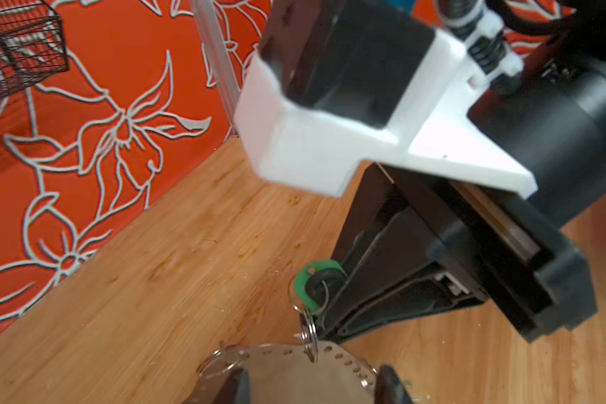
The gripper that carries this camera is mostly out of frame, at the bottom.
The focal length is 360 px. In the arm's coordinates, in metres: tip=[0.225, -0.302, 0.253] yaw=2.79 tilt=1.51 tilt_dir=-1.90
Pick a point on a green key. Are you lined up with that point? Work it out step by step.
Green key: at (309, 284)
Going straight down, the gripper lands: below the picture
Error right in the picture ≈ -0.005 m
Error up in the picture ≈ 0.057 m
Picture right, in the arm's axes = (cos(yaw), sin(yaw)) = (cos(2.79), sin(2.79)) = (-0.939, 0.344)
Picture up, in the arm's axes = (-sin(yaw), cos(yaw)) = (-0.344, -0.939)
Move = error right · picture right + error up · picture up = -0.005 · (-0.939, 0.344) + 0.057 · (-0.344, -0.939) = (-0.015, -0.055) m
Target = tip + move = (0.225, -0.302) + (-0.015, -0.055) = (0.210, -0.357) m
Distance to move = √((-0.015)² + (-0.055)²) = 0.057 m
Lined up (within 0.02 m)? 0.057 ≥ 0.02, so no
